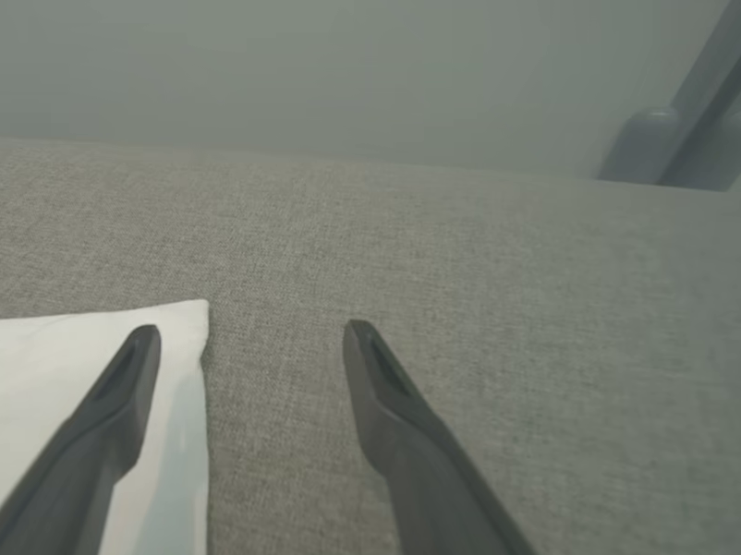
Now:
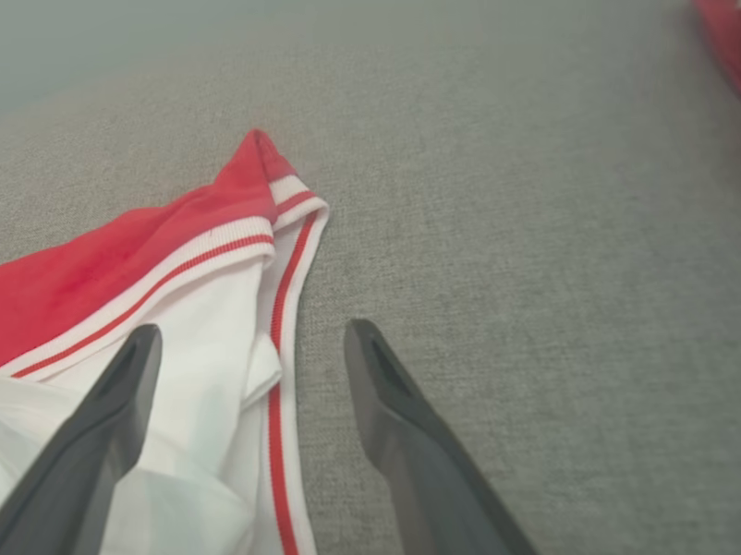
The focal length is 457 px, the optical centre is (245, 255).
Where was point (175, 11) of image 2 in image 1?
[211, 35]
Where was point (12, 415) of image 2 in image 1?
out of view
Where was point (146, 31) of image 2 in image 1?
[165, 45]
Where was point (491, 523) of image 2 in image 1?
on the gripper
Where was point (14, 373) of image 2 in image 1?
out of view
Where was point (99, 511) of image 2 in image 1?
on the gripper
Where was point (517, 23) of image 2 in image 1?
out of view
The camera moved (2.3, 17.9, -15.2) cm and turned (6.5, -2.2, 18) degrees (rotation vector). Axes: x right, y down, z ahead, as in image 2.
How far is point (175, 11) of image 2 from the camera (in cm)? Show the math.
In image 1: (211, 35)
Lens distortion: small
Without the rotation = (211, 35) rotated by (-6.5, 2.2, -18) degrees = (174, 113)
Parallax in y = 113 − 11 = 102 px
Pixels from centre = 113 − 255 = -142 px
Depth = (focal length × move down − pixels from centre × move ahead) / parallax = (457 × 17.9 − (-142) × (-15.2)) / 102 = (8180.3 − 2158.4) / 102 = 6021.9 / 102 = 59.0 cm
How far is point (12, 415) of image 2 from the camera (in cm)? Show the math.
In image 1: out of view, so can't triangulate
Estimated depth ≈ 12.2 cm
